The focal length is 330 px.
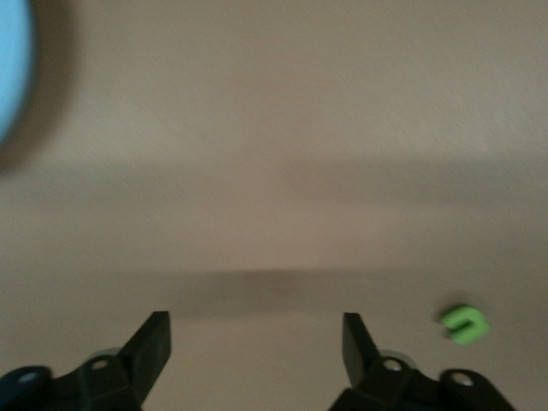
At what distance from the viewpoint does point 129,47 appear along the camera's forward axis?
203 millimetres

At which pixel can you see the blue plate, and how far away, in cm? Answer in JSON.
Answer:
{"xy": [13, 69], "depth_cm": 18.8}

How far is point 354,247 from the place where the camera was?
0.222 m

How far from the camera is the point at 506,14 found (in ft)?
0.645

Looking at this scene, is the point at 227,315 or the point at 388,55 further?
the point at 227,315

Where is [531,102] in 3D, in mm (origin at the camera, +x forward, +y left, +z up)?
(205, -158, 66)

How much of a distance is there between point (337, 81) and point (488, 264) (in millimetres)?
158

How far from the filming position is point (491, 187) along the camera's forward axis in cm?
21.4

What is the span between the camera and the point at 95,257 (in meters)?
0.227

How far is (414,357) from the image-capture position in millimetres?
235

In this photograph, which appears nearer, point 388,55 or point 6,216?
point 388,55

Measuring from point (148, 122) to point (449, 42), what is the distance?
0.192 meters

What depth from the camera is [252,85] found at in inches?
8.12

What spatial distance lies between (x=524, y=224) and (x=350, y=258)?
11.6cm

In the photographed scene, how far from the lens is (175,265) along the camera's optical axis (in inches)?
8.94

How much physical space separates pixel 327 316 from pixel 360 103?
0.144 m

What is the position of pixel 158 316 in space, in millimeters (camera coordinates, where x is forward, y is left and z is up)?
(144, 51, -47)
